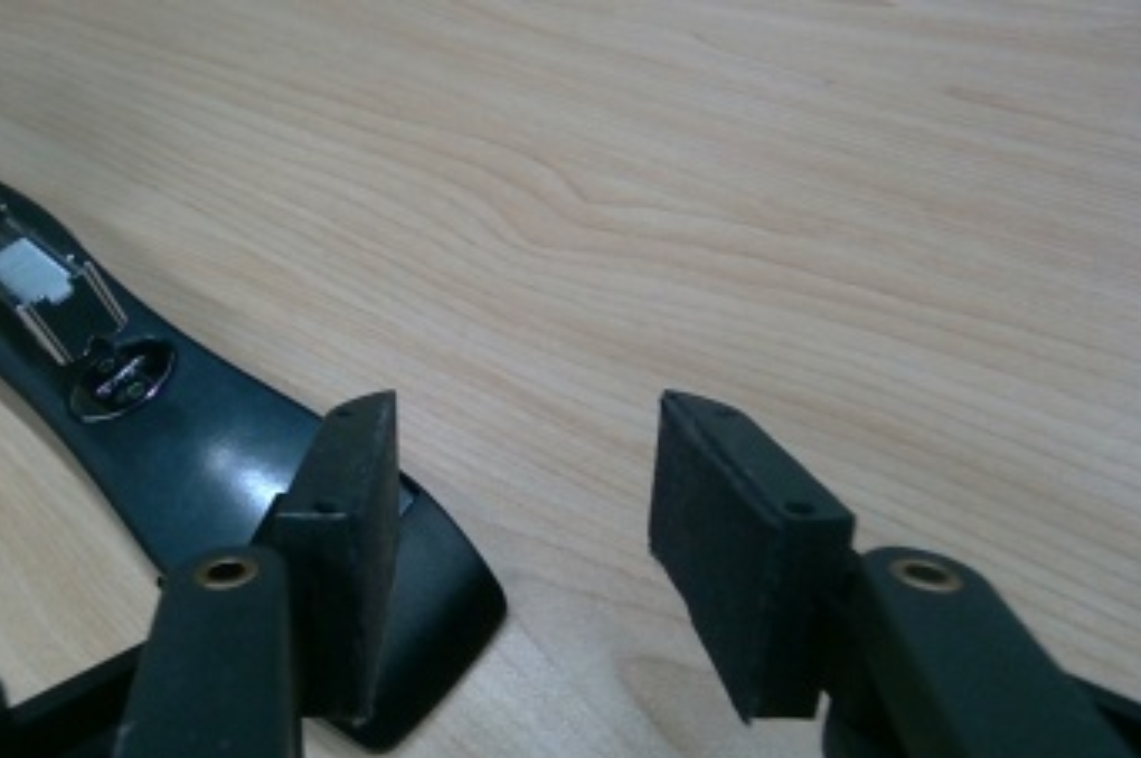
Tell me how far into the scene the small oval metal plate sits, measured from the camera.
About 177 mm from the camera.
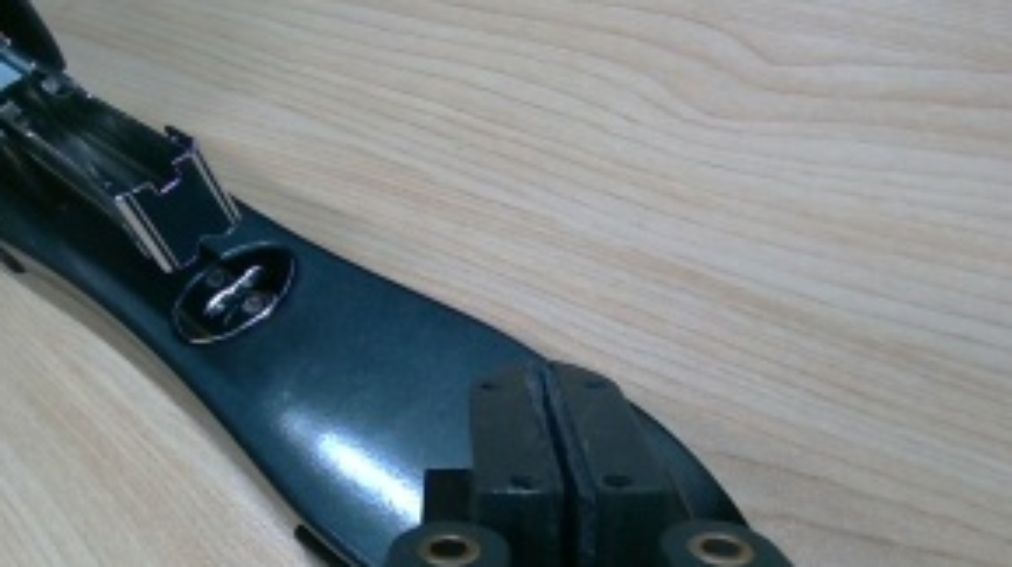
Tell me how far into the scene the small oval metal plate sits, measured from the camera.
About 153 mm from the camera.
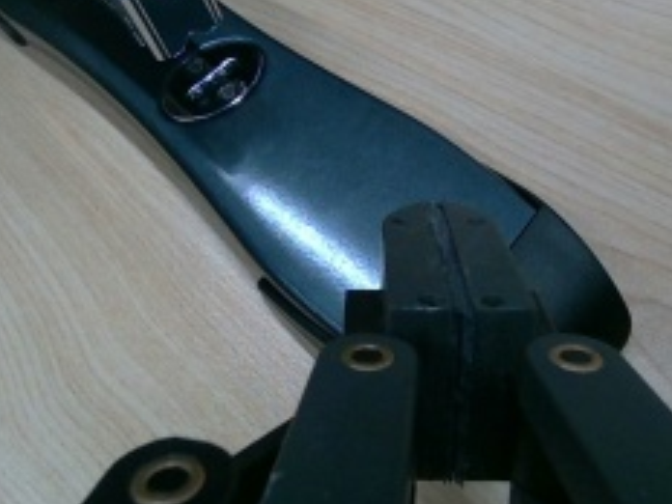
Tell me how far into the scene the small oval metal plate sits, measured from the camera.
About 153 mm from the camera.
